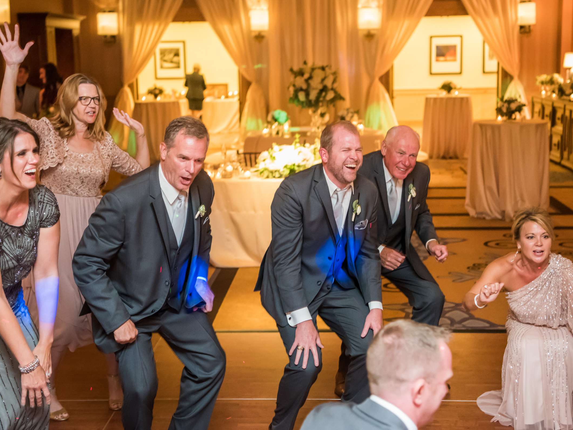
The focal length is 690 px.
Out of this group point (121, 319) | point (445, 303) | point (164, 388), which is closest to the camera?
point (121, 319)

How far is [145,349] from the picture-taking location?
8.58 ft

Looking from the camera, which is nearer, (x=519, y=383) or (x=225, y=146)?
(x=519, y=383)

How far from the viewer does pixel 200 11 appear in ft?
37.9

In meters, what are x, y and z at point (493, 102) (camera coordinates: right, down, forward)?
(4.99, -2.70, 16.65)

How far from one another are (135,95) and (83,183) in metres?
9.47

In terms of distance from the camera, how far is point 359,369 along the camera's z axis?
281cm

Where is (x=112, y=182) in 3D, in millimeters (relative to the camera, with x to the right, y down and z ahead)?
(-2370, -436, 9362)

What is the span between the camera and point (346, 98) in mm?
10696

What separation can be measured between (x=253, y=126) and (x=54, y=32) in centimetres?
343

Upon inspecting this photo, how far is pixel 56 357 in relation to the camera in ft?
10.3

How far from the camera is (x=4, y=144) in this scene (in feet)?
7.34

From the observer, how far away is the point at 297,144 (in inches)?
218

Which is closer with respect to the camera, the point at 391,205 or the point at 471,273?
the point at 391,205

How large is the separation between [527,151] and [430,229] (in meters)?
3.97

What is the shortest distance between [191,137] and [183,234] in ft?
1.30

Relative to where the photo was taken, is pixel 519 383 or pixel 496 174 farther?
pixel 496 174

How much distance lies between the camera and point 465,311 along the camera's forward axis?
4.51 metres

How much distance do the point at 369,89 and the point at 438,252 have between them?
25.7ft

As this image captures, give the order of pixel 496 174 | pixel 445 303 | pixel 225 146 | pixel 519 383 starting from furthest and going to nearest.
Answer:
pixel 496 174
pixel 225 146
pixel 445 303
pixel 519 383

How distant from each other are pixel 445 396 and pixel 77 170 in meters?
2.05

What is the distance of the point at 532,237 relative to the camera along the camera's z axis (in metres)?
2.96

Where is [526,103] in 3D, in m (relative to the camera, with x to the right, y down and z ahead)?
(3.88, -1.80, 11.18)
